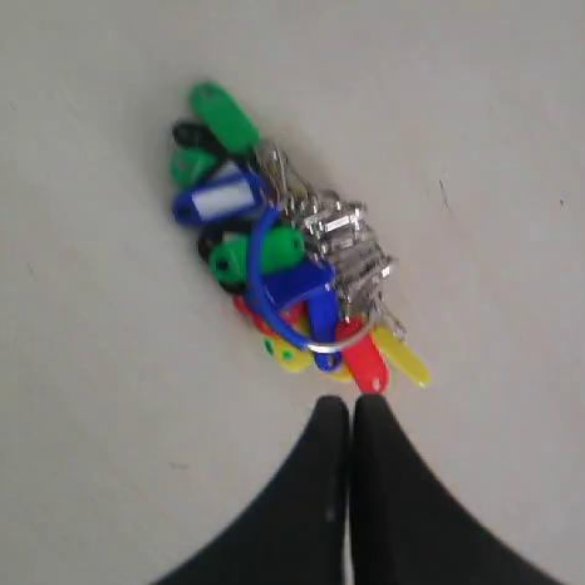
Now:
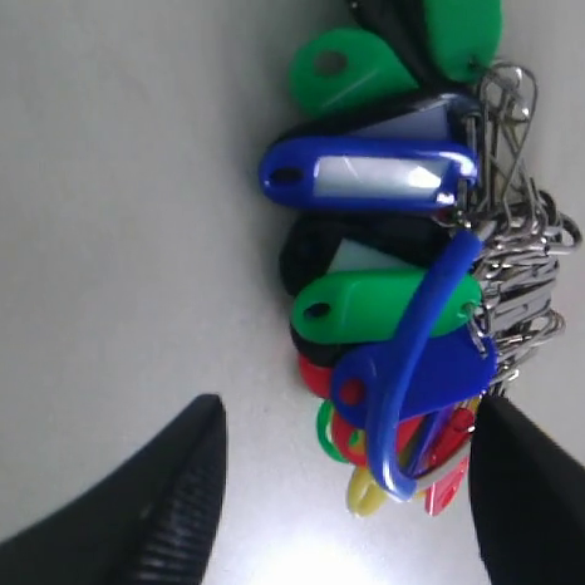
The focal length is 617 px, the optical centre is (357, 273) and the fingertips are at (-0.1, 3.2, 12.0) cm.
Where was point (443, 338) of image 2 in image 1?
[296, 265]
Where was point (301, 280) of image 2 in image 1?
[211, 255]
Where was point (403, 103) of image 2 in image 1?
[216, 167]
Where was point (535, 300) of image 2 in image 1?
[364, 247]
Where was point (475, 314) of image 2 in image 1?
[311, 251]
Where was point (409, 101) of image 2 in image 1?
[218, 165]
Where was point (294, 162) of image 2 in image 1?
[184, 204]
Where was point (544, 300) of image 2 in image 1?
[375, 249]
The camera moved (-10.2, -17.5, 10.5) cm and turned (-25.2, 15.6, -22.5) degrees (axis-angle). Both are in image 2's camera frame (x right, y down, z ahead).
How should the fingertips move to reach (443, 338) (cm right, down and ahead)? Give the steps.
In image 1: (296, 265)
Lens distortion: small
With the camera's turn undone = (296, 265) rotated by (25.2, -15.6, 22.5) degrees = (170, -99)
Disparity in y = -99 - 338 = -437 px
Pixels from centre = -99 - 273 = -372 px
Depth = (focal length * move down - pixels from centre * move ahead) / disparity = (617 * (-17.5) - (-372) * 10.5) / (-437) = (-10797.5 - (-3906)) / (-437) = -6891.5 / (-437) = 15.8 cm
Right of the camera = (x - centre x) * depth / focal length = (443 - 357) * 15.8 / 617 = 2.2 cm
Down from the camera = (y - centre y) * depth / focal length = (338 - 273) * 15.8 / 617 = 1.7 cm
From the fingertips = (right, down, depth) - fingertips = (2.2, 1.7, 15.8) - (-0.1, 3.2, 12.0) = (2.3, -1.5, 3.8) cm
Between the fingers? no
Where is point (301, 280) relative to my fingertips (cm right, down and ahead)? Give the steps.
In image 1: (211, 255)
Lens distortion: small
With the camera's turn undone = (211, 255) rotated by (25.2, -15.6, 22.5) degrees = (66, -168)
Disparity in y = -168 - 280 = -448 px
Pixels from centre = -168 - 273 = -441 px
Depth = (focal length * move down - pixels from centre * move ahead) / disparity = (617 * (-17.5) - (-441) * 10.5) / (-448) = (-10797.5 - (-4630.5)) / (-448) = -6167 / (-448) = 13.8 cm
Right of the camera = (x - centre x) * depth / focal length = (301 - 357) * 13.8 / 617 = -1.3 cm
Down from the camera = (y - centre y) * depth / focal length = (280 - 273) * 13.8 / 617 = 0.2 cm
From the fingertips = (right, down, depth) - fingertips = (-1.3, 0.2, 13.8) - (-0.1, 3.2, 12.0) = (-1.2, -3.0, 1.8) cm
Between the fingers? no
